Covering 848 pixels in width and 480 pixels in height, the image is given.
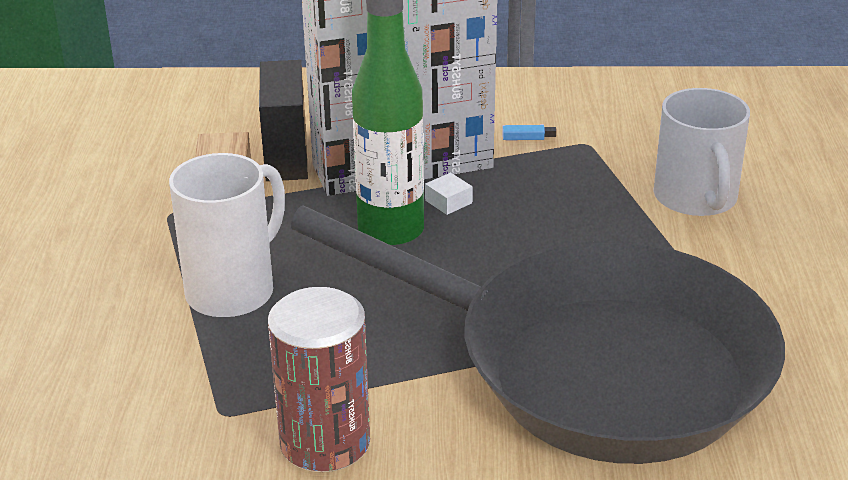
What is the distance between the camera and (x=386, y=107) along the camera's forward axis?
111.6 cm

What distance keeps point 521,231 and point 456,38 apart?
0.183 meters

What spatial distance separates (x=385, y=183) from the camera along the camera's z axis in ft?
3.800

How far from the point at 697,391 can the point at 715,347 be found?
5.7 centimetres

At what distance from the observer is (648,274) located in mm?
1112

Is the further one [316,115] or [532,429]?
[316,115]

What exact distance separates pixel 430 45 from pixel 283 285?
25.3cm

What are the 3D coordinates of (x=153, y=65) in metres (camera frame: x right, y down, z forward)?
(-0.645, -0.416, 3.217)

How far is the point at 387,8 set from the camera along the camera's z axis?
3.549ft

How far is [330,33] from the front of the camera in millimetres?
1169

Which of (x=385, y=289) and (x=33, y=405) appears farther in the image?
(x=385, y=289)

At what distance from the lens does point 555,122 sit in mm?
1373

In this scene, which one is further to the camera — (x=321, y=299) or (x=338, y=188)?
(x=338, y=188)

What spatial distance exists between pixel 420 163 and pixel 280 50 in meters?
2.172

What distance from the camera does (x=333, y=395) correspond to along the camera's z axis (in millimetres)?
920

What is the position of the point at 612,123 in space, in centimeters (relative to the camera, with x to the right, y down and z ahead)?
(19.1, -11.8, 137.0)

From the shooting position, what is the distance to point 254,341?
108.5 cm

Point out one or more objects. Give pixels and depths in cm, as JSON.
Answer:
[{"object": "bottle", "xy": [388, 131], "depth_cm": 112.9}, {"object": "can", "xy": [320, 378], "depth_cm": 90.9}]
